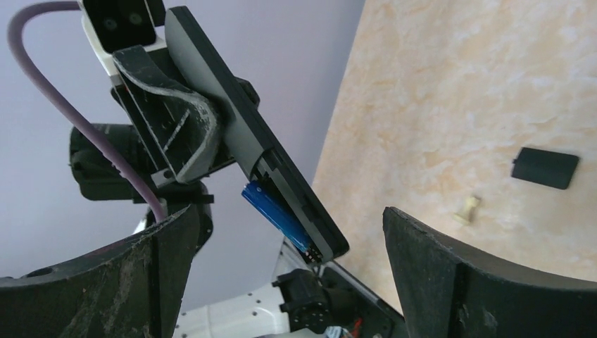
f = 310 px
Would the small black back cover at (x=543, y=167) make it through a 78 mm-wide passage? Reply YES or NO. YES.
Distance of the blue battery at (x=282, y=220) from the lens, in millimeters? 140
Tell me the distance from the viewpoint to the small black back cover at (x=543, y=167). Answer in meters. 0.338
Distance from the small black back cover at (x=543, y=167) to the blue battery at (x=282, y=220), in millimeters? 346
